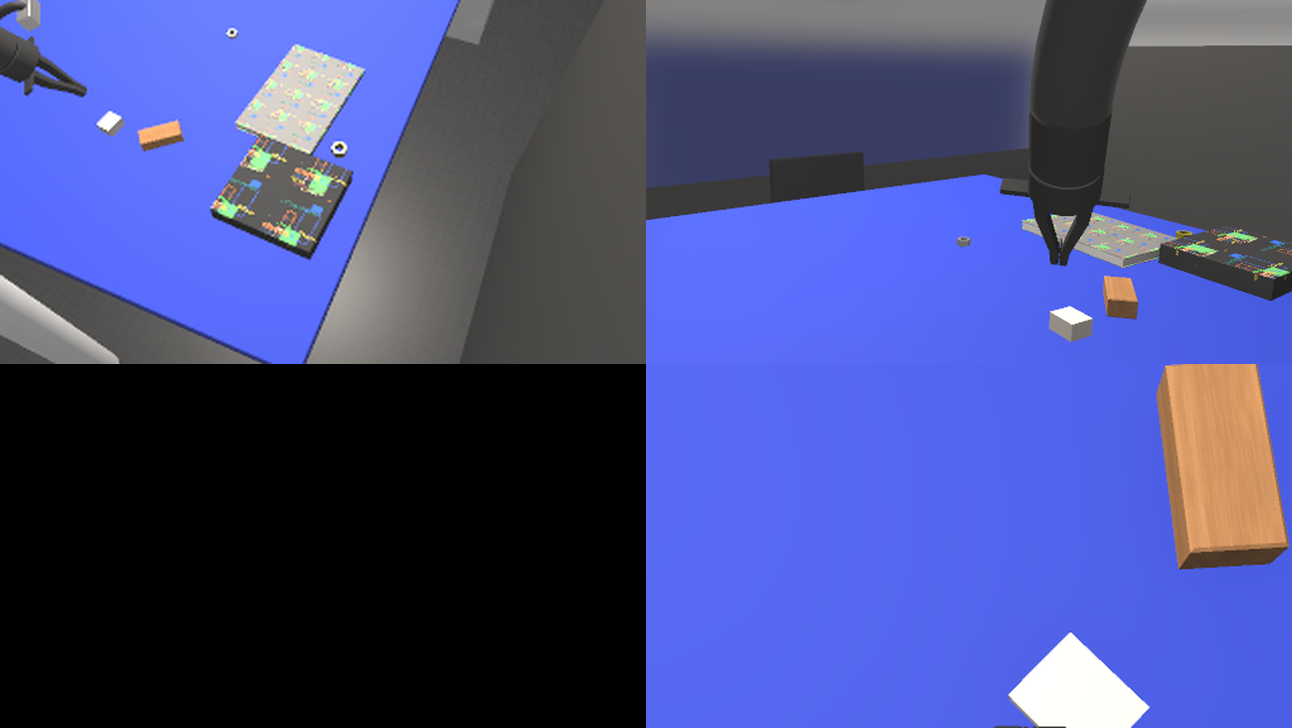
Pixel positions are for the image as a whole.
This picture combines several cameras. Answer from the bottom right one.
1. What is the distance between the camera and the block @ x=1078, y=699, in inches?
Around 8.9 in
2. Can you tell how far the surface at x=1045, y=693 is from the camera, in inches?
Around 8.9 in
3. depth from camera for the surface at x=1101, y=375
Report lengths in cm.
Around 28.5 cm
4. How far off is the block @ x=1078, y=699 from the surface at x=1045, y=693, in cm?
Around 1.1 cm
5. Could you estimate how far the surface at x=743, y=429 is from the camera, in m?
Around 0.292 m
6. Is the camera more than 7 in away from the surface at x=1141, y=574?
Yes
